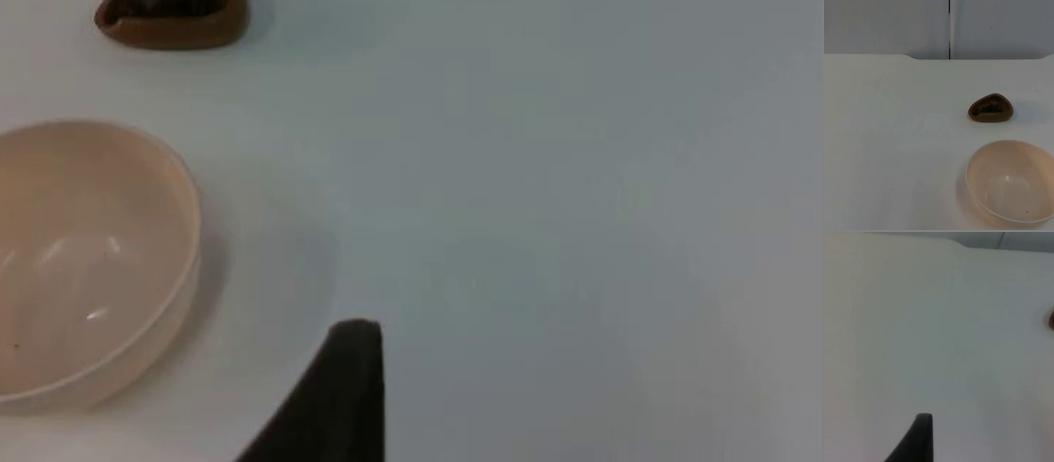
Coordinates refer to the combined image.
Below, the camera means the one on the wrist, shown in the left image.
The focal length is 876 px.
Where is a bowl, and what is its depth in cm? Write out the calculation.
Location: (68, 261)
Edges: (80, 121), (80, 406)
Span in the image = 406 - 121 = 285 px
True span ≈ 13.8 cm
Depth = focal length * true span / span in the image = 876 * 13.8 / 285 = 42.4 cm
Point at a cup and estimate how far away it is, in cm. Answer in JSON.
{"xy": [173, 3], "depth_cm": 56.8}
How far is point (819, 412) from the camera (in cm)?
39.4
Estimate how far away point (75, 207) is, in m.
0.459
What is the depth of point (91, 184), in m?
0.453
